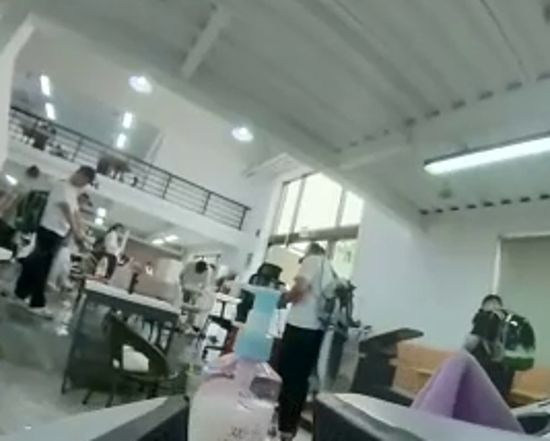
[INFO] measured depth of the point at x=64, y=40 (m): 2.21
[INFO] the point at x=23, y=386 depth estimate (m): 1.46
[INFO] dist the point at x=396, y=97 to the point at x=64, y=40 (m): 2.91
